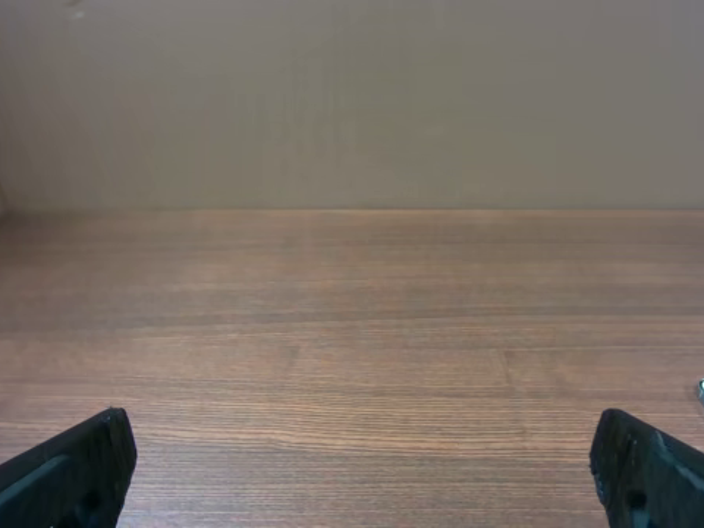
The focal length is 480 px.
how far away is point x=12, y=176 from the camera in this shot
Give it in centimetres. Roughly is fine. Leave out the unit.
67

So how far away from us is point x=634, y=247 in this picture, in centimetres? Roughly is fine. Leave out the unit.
51

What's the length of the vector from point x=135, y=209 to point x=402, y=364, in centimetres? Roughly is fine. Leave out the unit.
49

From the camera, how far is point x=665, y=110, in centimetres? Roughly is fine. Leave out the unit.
55

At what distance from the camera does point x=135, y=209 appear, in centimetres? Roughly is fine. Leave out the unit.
68

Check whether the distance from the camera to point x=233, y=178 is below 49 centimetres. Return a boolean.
False

